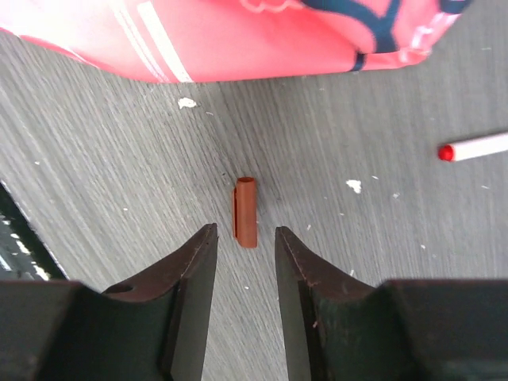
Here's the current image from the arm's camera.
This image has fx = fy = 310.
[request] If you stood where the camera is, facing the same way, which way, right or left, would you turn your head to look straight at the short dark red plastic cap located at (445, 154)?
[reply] Right
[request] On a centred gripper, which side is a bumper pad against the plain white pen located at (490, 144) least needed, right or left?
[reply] Left
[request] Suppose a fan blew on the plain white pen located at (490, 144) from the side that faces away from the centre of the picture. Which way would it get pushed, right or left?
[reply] Left
